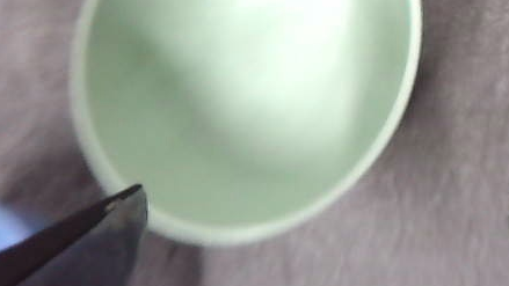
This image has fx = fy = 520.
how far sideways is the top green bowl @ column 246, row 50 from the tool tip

4.0 centimetres left.

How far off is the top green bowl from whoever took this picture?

24.5 centimetres.

